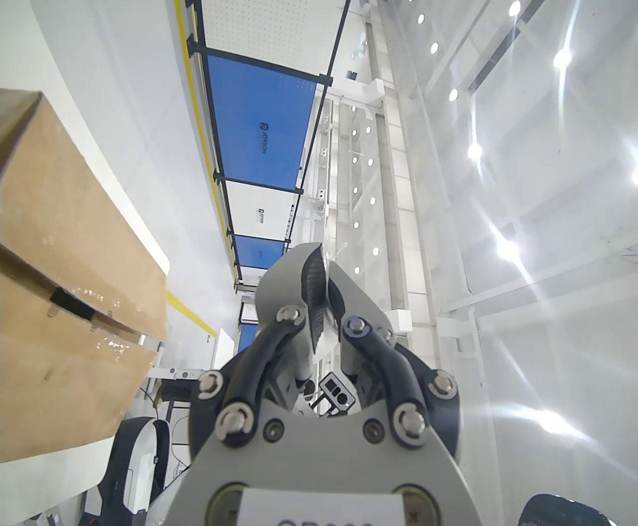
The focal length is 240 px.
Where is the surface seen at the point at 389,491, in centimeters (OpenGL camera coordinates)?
(1.4, -4.9, -4.8)

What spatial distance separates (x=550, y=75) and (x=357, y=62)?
537.3cm

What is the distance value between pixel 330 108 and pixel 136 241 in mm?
9018

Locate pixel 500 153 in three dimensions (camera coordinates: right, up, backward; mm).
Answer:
(3326, 2091, -4380)

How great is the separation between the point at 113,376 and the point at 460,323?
5.922 m

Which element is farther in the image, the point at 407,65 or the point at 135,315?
the point at 407,65

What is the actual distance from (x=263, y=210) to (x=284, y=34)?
6.884 ft

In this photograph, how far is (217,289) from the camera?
381.1cm

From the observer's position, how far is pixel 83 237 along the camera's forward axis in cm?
19.2

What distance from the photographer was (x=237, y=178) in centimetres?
291.7

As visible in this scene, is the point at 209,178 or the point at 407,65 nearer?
the point at 209,178

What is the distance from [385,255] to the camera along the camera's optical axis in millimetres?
6462

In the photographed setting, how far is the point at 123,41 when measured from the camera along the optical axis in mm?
1077

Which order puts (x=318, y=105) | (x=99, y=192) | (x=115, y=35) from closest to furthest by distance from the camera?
(x=99, y=192) < (x=115, y=35) < (x=318, y=105)

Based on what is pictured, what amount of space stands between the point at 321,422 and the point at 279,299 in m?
0.051

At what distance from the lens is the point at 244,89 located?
6.592 ft

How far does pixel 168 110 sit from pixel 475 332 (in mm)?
5750

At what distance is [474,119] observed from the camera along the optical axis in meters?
4.890

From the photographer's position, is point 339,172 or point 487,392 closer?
point 487,392

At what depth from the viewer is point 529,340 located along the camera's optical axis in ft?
12.412

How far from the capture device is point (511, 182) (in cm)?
418.5

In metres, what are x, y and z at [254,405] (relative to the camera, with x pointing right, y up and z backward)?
(-0.019, -0.039, -0.063)

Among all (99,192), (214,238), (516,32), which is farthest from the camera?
(516,32)
